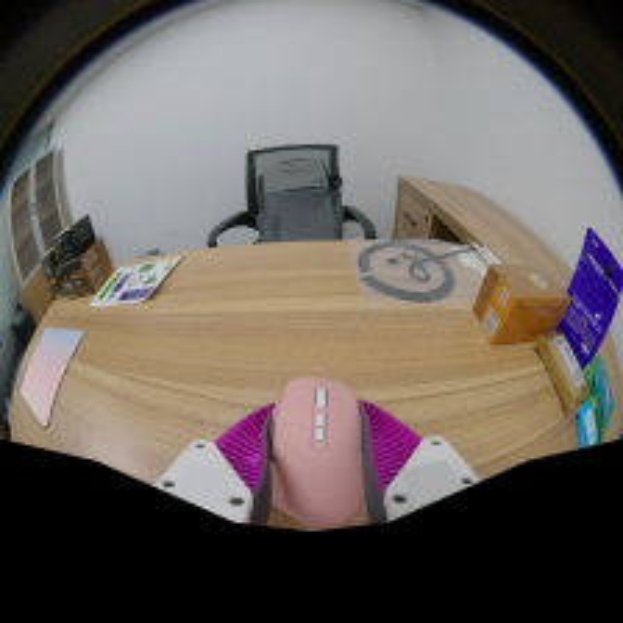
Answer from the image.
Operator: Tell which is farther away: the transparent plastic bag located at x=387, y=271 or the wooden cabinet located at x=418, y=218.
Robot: The wooden cabinet.
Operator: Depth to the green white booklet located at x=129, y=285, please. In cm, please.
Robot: About 37.1 cm.
